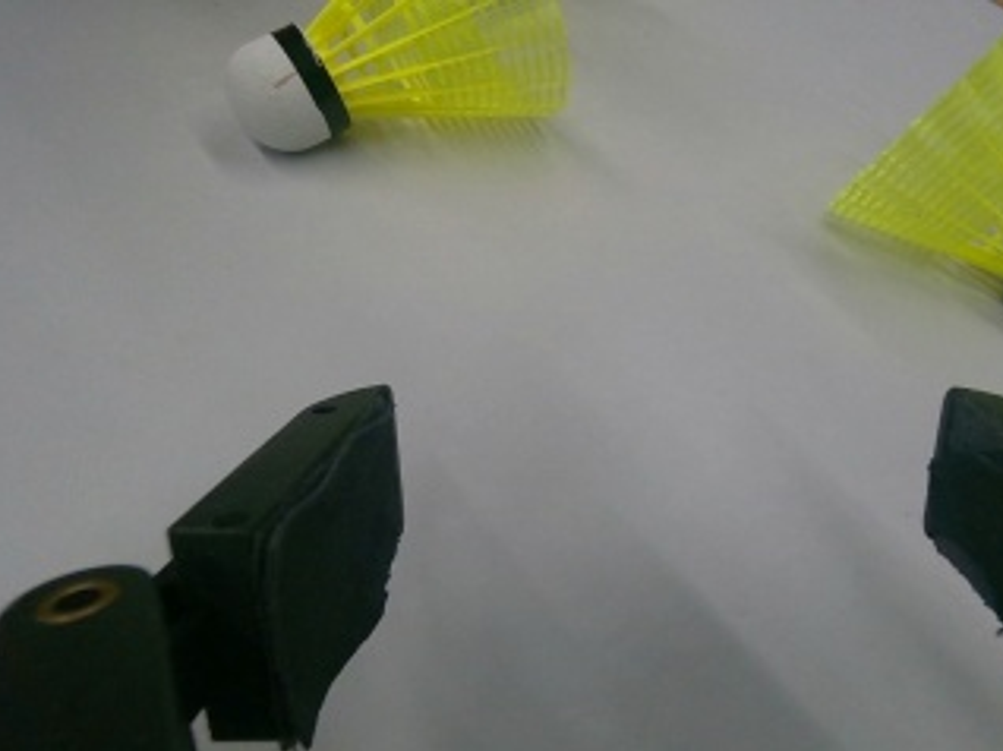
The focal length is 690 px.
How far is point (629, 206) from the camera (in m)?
0.193
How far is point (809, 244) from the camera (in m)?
0.198
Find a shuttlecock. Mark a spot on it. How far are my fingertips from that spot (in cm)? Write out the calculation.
Where the fingertips would meet: at (658, 431), depth ≈ 11.2 cm
Shuttlecock: at (395, 58), depth ≈ 17.3 cm
Ahead = object depth - fingertip depth = 17.3 - 11.2 = 6.1 cm
Right of the fingertips ≈ -6.2 cm
Down from the fingertips ≈ -9.0 cm
Straight-line distance = √(ahead² + right² + down²) = √(6.1² + (-6.2)² + (-9.0)²) = 12.5 cm
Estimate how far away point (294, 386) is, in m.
0.138
